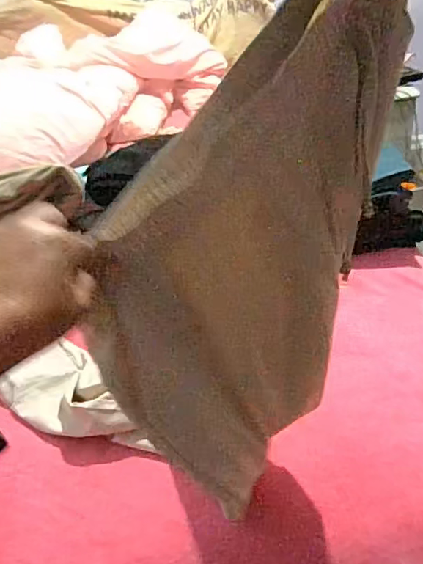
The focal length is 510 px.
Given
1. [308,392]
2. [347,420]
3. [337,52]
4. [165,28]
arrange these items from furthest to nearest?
[165,28] → [347,420] → [308,392] → [337,52]

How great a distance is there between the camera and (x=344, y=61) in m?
0.35

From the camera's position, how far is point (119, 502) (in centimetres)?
60.4

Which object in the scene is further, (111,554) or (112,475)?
(112,475)

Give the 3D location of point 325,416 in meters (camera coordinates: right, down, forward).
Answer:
(0.143, 0.168, 0.622)

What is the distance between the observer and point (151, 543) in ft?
1.81

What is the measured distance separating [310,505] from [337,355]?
227 millimetres

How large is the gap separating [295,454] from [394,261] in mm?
544

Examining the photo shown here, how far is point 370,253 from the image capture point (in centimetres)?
101.8

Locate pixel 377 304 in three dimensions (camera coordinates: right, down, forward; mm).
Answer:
(274, 37, 826)

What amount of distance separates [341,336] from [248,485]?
295 mm

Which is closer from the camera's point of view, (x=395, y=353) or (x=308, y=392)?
(x=308, y=392)

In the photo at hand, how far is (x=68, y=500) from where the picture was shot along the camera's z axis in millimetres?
619

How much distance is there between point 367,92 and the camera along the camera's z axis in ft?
1.21

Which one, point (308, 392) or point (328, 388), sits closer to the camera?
point (308, 392)

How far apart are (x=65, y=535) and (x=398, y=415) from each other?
1.371 feet

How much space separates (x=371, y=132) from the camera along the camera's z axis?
387mm

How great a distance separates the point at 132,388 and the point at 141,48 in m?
1.66

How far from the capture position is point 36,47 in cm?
184.4

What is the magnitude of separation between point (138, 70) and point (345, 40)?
155.7cm

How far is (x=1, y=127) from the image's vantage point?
4.755 feet

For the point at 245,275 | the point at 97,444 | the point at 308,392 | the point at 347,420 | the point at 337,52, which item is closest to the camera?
the point at 337,52

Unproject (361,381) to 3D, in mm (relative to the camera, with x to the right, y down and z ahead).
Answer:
(201, 133, 668)
